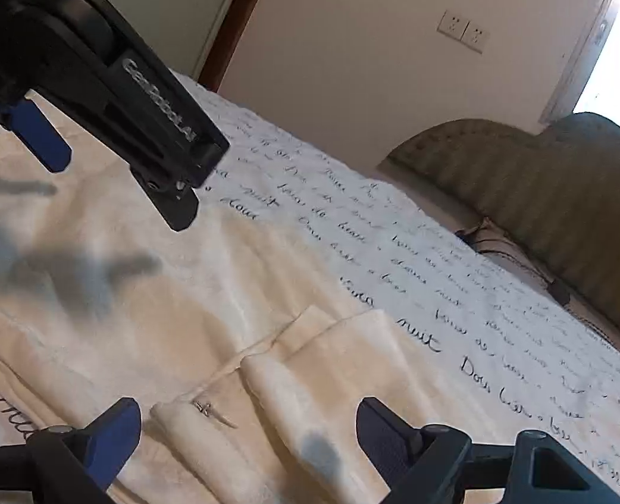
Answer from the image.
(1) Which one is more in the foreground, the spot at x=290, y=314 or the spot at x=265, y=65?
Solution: the spot at x=290, y=314
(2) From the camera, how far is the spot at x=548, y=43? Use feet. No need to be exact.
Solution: 4 ft
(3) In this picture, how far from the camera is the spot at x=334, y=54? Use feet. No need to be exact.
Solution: 5 ft
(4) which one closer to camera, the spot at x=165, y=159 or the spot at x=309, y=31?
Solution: the spot at x=165, y=159
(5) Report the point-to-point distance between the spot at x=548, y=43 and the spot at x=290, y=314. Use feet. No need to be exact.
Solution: 5 ft
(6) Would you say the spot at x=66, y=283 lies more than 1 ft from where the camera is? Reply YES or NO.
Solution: NO
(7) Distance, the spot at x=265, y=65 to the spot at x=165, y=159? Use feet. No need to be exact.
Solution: 5 ft
